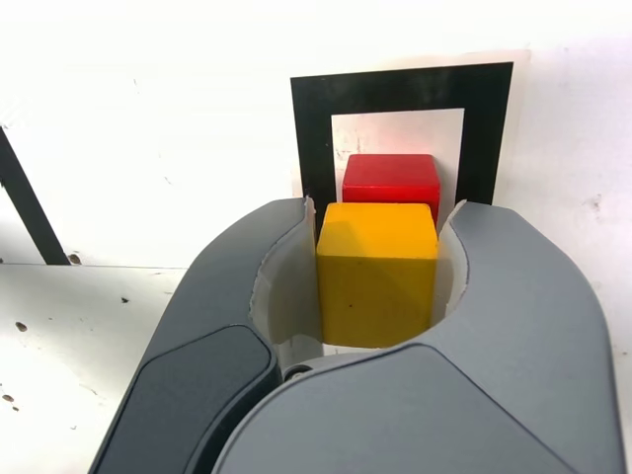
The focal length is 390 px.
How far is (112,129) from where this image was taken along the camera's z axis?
208 millimetres

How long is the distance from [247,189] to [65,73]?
109 mm

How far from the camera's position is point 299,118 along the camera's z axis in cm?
18.9

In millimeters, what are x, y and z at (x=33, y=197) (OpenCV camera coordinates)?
(-176, -25, 240)

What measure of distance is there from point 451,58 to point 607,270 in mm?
141

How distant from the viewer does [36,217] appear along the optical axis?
24.8 cm

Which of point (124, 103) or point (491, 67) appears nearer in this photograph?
point (491, 67)

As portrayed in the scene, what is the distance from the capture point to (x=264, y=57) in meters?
0.177

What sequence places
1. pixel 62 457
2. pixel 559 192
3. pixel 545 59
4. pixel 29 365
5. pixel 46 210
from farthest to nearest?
pixel 62 457
pixel 29 365
pixel 46 210
pixel 559 192
pixel 545 59

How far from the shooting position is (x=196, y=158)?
209 millimetres

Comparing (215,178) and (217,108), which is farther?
(215,178)

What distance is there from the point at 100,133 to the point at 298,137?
11.1 cm

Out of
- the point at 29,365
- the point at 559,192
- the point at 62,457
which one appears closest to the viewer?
the point at 559,192

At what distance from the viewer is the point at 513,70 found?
0.164 metres

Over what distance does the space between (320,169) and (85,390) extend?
0.999ft

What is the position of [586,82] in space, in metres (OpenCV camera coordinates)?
(0.116, -0.066, 0.162)

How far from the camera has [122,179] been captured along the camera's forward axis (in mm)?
222

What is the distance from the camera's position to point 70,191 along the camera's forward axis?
233mm

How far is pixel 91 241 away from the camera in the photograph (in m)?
0.251

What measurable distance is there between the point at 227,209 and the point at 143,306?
0.110m

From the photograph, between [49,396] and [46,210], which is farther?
[49,396]

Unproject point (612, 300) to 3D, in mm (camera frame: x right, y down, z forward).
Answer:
(167, 35, 213)

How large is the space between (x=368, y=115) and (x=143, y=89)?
114 millimetres
